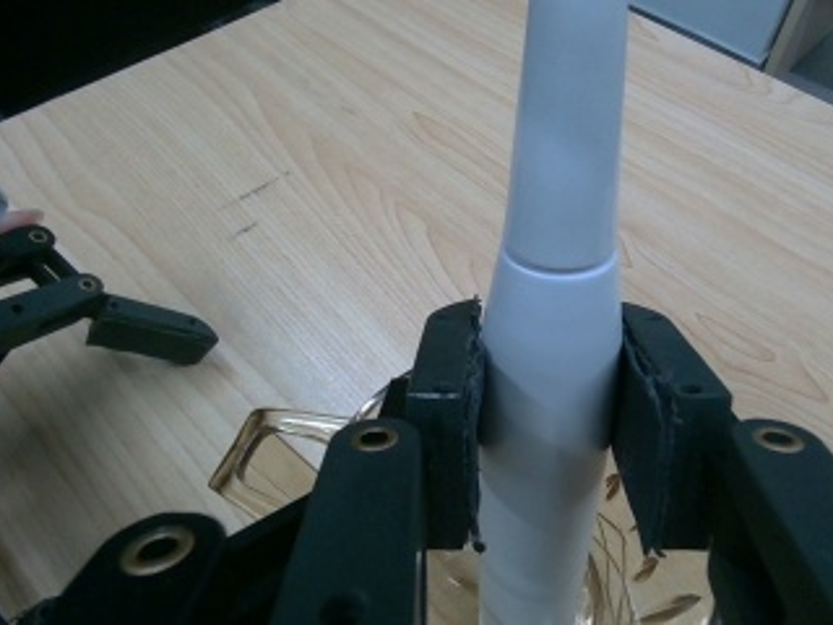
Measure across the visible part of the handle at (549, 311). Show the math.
Real size ≈ 2.1 cm
Opposite edges: (485, 311), (620, 313)
Apparent size = sqrt((620 - 485)^2 + (313 - 311)^2) = 135 px
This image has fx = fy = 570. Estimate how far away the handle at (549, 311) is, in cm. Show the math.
Depth = focal length * real size / apparent size = 570 * 2.1 / 135 = 8.9 cm
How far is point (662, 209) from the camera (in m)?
0.288
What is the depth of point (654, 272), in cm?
26.6
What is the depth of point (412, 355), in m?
0.237
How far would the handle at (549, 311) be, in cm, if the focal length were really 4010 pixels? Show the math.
Depth = focal length * real size / apparent size = 4010 * 2.1 / 135 = 62.4 cm
